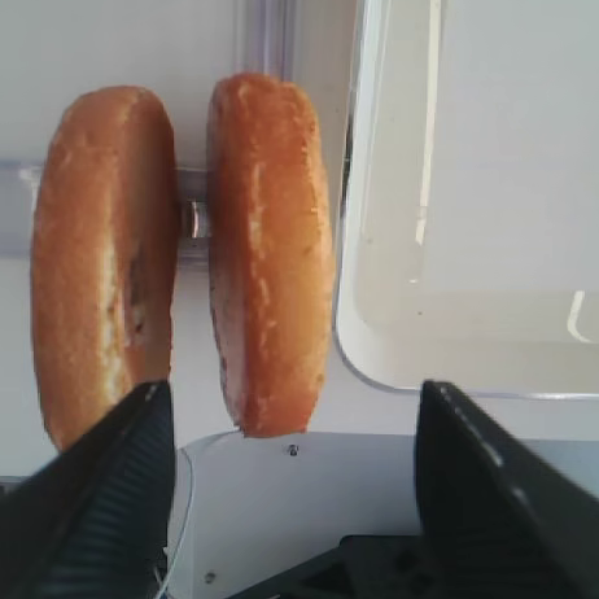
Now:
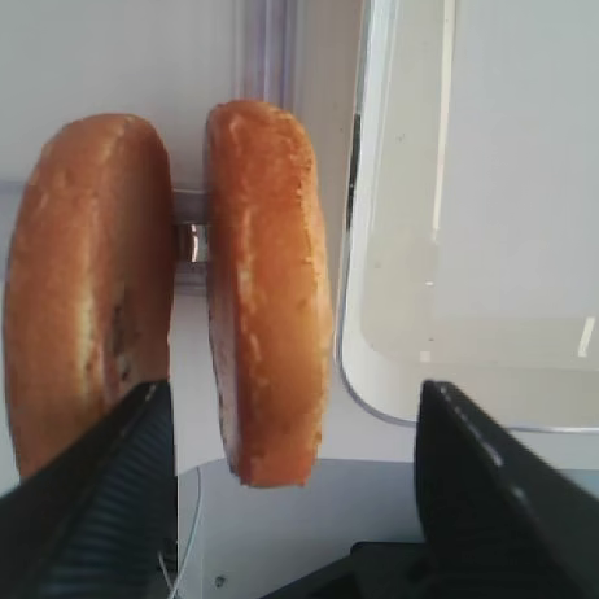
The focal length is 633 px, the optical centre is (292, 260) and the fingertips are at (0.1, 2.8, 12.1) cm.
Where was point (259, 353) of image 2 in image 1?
[268, 296]
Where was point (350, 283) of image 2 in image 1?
[344, 261]
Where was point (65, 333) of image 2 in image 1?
[89, 278]
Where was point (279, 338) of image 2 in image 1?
[285, 282]
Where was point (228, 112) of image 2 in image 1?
[236, 80]
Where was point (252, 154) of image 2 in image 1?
[259, 117]
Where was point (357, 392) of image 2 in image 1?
[351, 361]
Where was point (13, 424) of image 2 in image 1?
[39, 363]
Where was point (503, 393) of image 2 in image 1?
[491, 363]
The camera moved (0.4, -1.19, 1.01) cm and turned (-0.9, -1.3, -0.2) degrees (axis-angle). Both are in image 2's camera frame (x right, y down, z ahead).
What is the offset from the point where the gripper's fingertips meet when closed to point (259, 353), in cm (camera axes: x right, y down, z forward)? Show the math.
In image 1: (268, 296)
Lens distortion: small
Without the rotation = (268, 296) rotated by (0.9, 1.3, 0.2) degrees = (282, 286)
Parallax in y = 286 - 353 = -67 px
Pixels from centre = 286 - 260 = 26 px
Depth = (focal length * move down - pixels from centre * move ahead) / parallax = (633 * (-1.19) - 26 * 1.01) / (-67) = (-753.27 - 26.26) / (-67) = -779.53 / (-67) = 11.6 cm
Right of the camera = (x - centre x) * depth / focal length = (259 - 292) * 11.6 / 633 = -0.6 cm
Down from the camera = (y - centre y) * depth / focal length = (353 - 260) * 11.6 / 633 = 1.7 cm
Offset = (right, down, depth) - fingertips = (-0.6, 1.7, 11.6) - (0.1, 2.8, 12.1) = (-0.7, -1.1, -0.5) cm
Would the fingertips close on that exact spot? maybe
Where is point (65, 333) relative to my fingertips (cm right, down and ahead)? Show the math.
In image 1: (89, 278)
Lens distortion: small
Without the rotation = (89, 278) rotated by (0.9, 1.3, 0.2) degrees = (105, 267)
Parallax in y = 267 - 333 = -66 px
Pixels from centre = 267 - 260 = 7 px
Depth = (focal length * move down - pixels from centre * move ahead) / parallax = (633 * (-1.19) - 7 * 1.01) / (-66) = (-753.27 - 7.07) / (-66) = -760.34 / (-66) = 11.5 cm
Right of the camera = (x - centre x) * depth / focal length = (65 - 292) * 11.5 / 633 = -4.1 cm
Down from the camera = (y - centre y) * depth / focal length = (333 - 260) * 11.5 / 633 = 1.3 cm
Offset = (right, down, depth) - fingertips = (-4.1, 1.3, 11.5) - (0.1, 2.8, 12.1) = (-4.2, -1.5, -0.6) cm
Would the fingertips close on that exact spot? maybe
